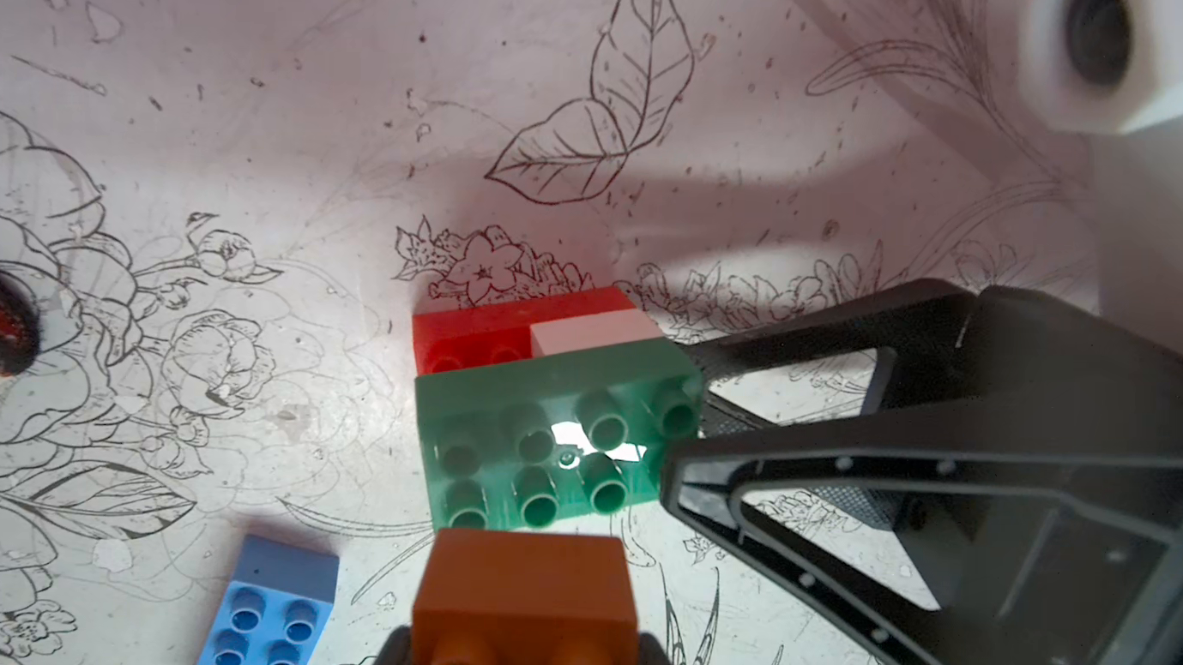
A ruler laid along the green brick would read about 6.2 centimetres.
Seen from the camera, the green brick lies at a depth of 12.3 centimetres.
